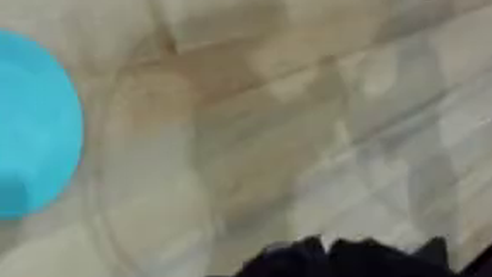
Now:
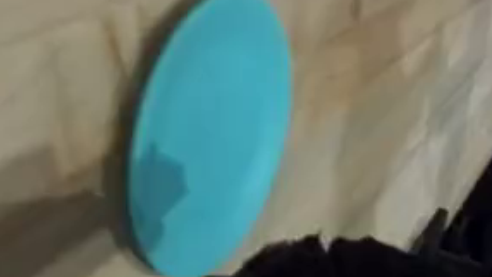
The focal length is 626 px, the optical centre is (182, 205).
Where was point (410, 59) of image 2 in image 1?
[283, 86]
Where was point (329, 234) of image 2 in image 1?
[209, 228]
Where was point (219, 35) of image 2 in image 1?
out of view
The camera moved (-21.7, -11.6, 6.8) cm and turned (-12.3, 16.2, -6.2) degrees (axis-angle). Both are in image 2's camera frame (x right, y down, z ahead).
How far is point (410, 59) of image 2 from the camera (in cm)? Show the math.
Match in image 1: (283, 86)
Lens distortion: small
Without the rotation = (283, 86) rotated by (12.3, -16.2, 6.2) degrees = (126, -58)
Disparity in x = 126 - 410 = -284 px
Pixels from centre = 126 - 182 = -56 px
Depth = (focal length * move right - pixels from centre * move ahead) / disparity = (626 * (-21.7) - (-56) * 6.8) / (-284) = (-13584.2 - (-380.8)) / (-284) = -13203.4 / (-284) = 46.5 cm
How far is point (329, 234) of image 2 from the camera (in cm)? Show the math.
Match in image 1: (209, 228)
Lens distortion: small
Without the rotation = (209, 228) rotated by (12.3, -16.2, 6.2) degrees = (32, 83)
Disparity in x = 32 - 329 = -297 px
Pixels from centre = 32 - 182 = -150 px
Depth = (focal length * move right - pixels from centre * move ahead) / disparity = (626 * (-21.7) - (-150) * 6.8) / (-297) = (-13584.2 - (-1020)) / (-297) = -12564.2 / (-297) = 42.3 cm
